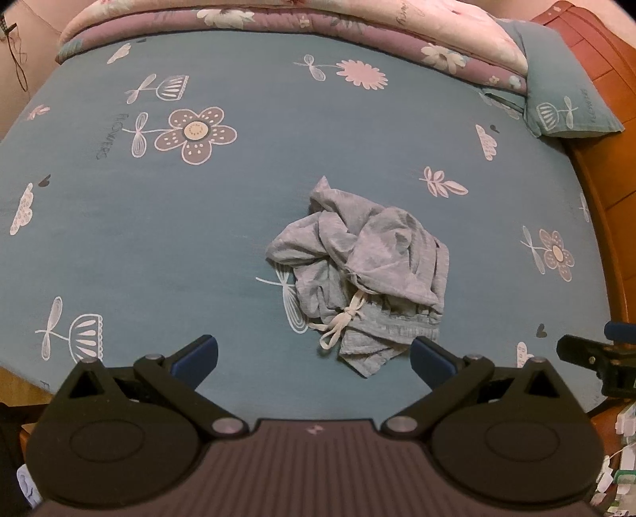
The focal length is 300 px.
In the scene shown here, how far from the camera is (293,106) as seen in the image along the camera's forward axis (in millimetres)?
588

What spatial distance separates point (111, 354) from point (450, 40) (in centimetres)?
121.0

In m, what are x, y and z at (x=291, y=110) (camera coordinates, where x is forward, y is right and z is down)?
(0.583, -0.053, -0.344)

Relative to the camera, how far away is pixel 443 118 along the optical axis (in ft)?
2.205

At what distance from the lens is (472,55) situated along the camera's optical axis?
0.715m

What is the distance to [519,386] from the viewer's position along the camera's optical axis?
7.0 centimetres

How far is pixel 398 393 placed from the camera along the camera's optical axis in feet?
1.389

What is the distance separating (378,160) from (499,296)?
37.1 centimetres

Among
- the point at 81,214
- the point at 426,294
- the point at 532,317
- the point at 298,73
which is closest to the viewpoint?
the point at 426,294

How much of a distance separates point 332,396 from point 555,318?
567 mm

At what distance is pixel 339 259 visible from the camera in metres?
0.398

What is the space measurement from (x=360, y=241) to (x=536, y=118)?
3.012 ft

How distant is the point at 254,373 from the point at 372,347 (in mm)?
175

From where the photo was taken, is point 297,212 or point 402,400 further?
point 297,212

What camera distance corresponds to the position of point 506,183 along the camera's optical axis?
24.84 inches

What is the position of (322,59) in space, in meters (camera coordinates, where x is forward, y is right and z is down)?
(0.676, 0.019, -0.576)

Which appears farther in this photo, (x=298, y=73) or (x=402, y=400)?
(x=298, y=73)

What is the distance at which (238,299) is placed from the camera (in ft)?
1.430

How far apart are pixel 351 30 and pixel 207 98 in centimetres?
52.3

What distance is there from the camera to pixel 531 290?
53.1 cm

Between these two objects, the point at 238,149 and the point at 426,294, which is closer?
the point at 426,294

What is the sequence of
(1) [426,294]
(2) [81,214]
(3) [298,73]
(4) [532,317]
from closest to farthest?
(1) [426,294], (2) [81,214], (4) [532,317], (3) [298,73]

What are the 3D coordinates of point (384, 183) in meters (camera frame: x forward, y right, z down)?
(0.552, 0.135, -0.164)
